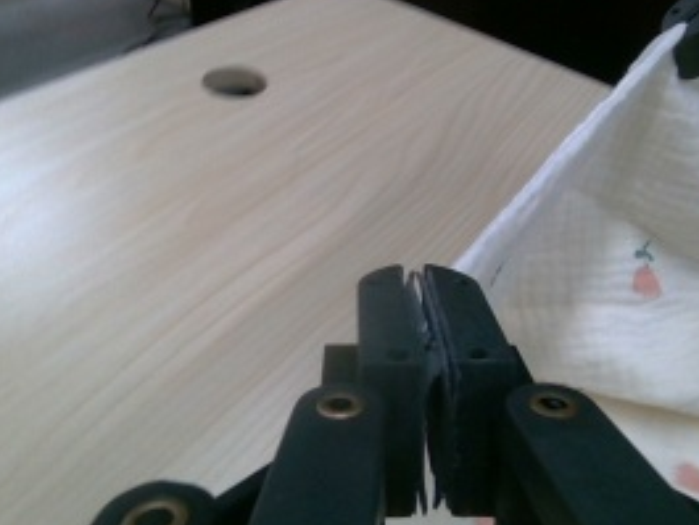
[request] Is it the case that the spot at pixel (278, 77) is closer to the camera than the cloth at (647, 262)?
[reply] No.
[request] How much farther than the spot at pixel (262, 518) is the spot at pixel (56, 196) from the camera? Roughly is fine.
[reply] It's 279 millimeters deeper.
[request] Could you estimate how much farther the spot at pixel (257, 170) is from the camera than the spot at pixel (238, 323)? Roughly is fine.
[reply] It's 89 millimeters deeper.
